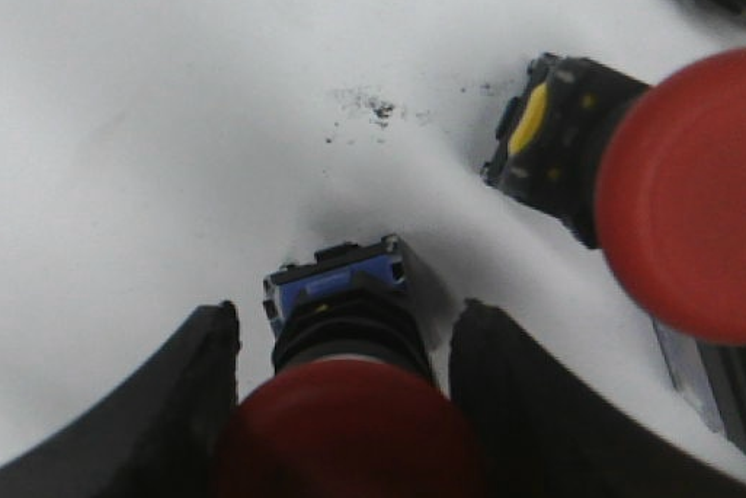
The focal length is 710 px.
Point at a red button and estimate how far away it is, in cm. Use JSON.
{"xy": [703, 195], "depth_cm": 9.0}
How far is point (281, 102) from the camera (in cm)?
16.3
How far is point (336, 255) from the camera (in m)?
0.162
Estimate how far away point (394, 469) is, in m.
0.094
